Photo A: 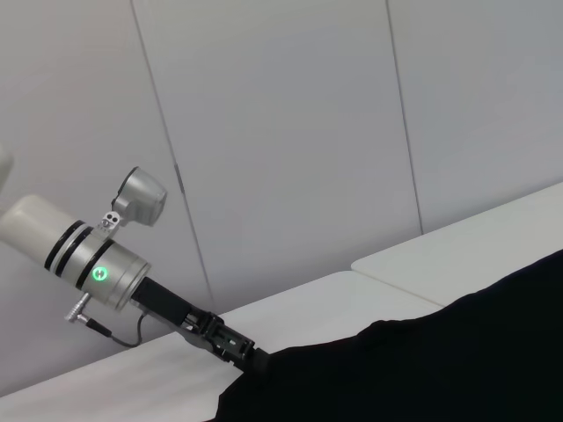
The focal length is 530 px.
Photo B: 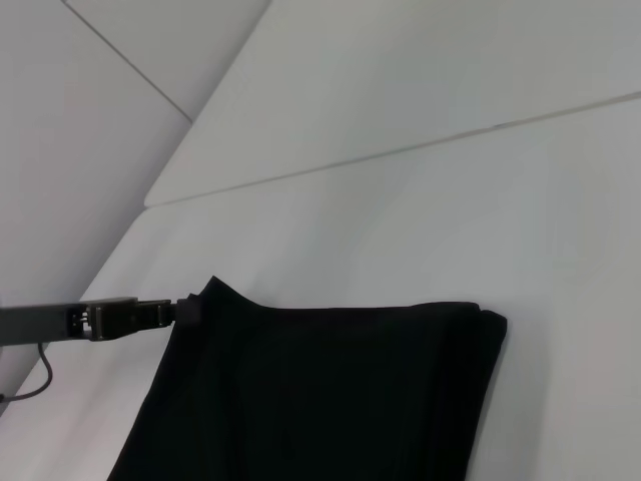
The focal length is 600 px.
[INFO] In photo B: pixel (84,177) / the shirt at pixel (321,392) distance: 630 mm
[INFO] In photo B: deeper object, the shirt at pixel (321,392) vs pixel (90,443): Pixel (90,443)
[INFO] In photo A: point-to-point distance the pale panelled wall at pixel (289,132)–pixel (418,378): 457 mm
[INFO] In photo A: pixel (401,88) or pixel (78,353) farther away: Pixel (401,88)
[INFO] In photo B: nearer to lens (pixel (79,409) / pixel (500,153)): Pixel (500,153)
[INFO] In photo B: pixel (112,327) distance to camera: 463 mm
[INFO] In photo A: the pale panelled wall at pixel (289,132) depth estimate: 843 mm
